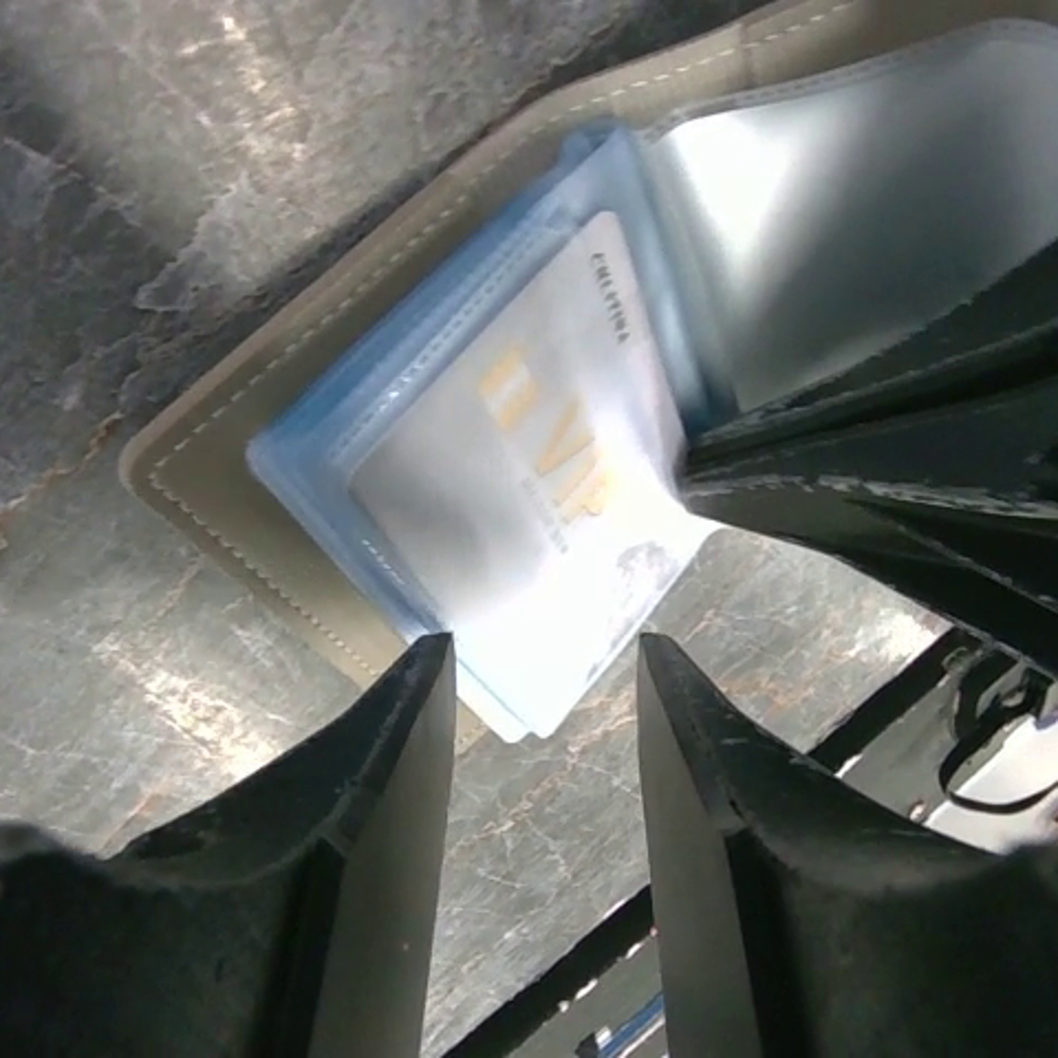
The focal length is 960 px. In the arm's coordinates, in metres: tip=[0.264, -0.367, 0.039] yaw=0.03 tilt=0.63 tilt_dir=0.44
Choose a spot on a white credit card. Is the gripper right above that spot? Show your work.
White credit card: pixel (512, 483)
Where the gripper would land: (509, 613)
Gap right in the image ~ 0.003 m
Gap up in the image ~ 0.024 m
Image right, in the arm's axes = (cos(yaw), sin(yaw)) = (cos(0.03), sin(0.03)) = (1.000, 0.030)
Image up, in the arm's axes = (-sin(yaw), cos(yaw)) = (-0.030, 1.000)
Move = gap right * image right + gap up * image up = 0.003 * (1.000, 0.030) + 0.024 * (-0.030, 1.000) = (0.002, 0.024) m
Target = tip + move = (0.264, -0.367) + (0.002, 0.024) = (0.266, -0.343) m
Distance to move = sqrt(0.002**2 + 0.024**2) = 0.024 m
Lined up (within 0.02 m)? 0.024 >= 0.02, so no
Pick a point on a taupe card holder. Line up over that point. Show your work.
Taupe card holder: pixel (318, 600)
Where the gripper would land: (509, 613)
Gap right in the image ~ -0.025 m
Gap up in the image ~ 0.002 m
Image right, in the arm's axes = (cos(yaw), sin(yaw)) = (cos(0.03), sin(0.03)) = (1.000, 0.030)
Image up, in the arm's axes = (-sin(yaw), cos(yaw)) = (-0.030, 1.000)
Move = gap right * image right + gap up * image up = -0.025 * (1.000, 0.030) + 0.002 * (-0.030, 1.000) = (-0.025, 0.001) m
Target = tip + move = (0.264, -0.367) + (-0.025, 0.001) = (0.239, -0.366) m
Distance to move = sqrt((-0.025)**2 + 0.001**2) = 0.025 m
Lined up to begin with (within 0.02 m)? 0.025 >= 0.02, so no
